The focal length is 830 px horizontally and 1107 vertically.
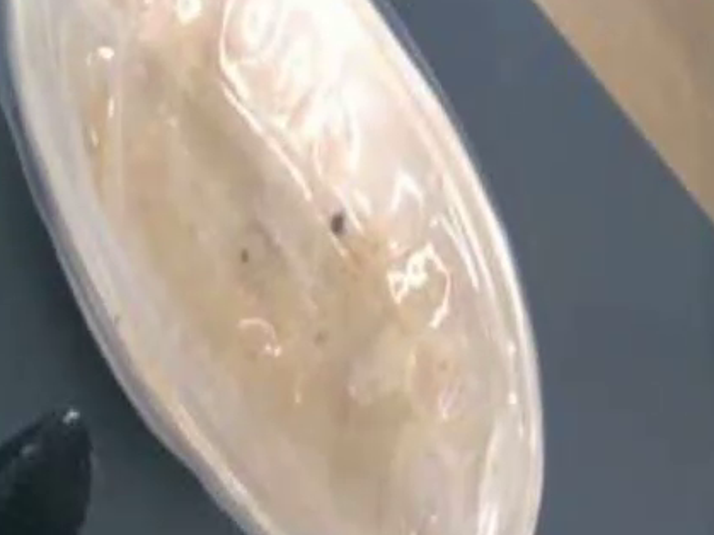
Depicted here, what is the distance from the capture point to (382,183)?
292mm

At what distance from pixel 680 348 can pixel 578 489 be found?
16.9cm

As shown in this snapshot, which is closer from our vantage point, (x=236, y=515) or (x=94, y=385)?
(x=236, y=515)

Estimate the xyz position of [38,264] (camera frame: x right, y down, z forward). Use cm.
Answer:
(-9.2, -0.1, 23.9)

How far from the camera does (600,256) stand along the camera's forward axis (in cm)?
50.0

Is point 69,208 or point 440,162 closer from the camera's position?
point 69,208

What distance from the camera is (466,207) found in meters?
0.294

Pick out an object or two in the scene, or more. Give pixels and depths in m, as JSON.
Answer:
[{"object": "bowl", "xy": [273, 215], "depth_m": 0.284}]

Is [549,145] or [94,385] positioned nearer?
[94,385]

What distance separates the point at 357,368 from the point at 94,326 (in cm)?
12.3

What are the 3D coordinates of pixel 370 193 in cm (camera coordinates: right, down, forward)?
(0.5, -1.9, 29.2)

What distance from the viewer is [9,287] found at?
0.759 ft

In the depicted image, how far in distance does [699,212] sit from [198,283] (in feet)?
1.583

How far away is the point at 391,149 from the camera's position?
11.37 inches

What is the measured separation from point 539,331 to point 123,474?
0.250 metres

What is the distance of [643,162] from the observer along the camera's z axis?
578mm

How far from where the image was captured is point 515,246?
43.3 centimetres

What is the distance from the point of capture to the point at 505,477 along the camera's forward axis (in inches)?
11.06
